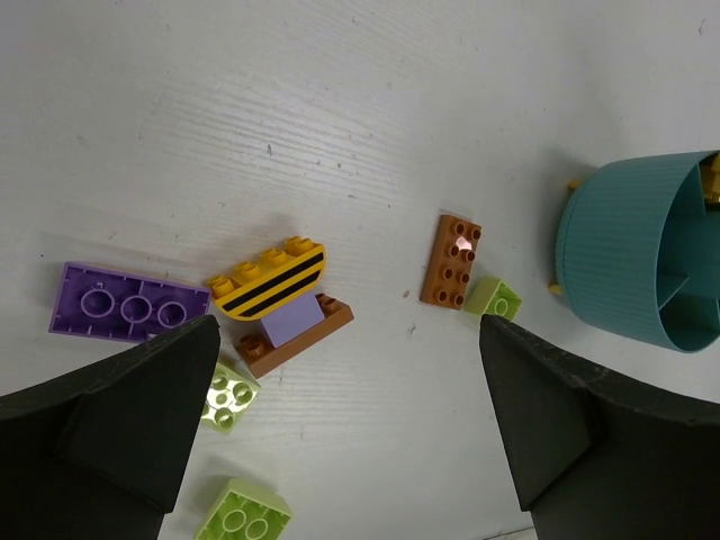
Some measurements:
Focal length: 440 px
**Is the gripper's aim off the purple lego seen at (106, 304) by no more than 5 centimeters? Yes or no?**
no

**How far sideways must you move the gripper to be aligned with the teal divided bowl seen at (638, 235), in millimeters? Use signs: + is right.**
+189

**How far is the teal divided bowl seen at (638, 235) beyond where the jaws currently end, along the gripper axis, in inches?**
4.8

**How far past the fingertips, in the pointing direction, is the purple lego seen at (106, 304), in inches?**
1.4

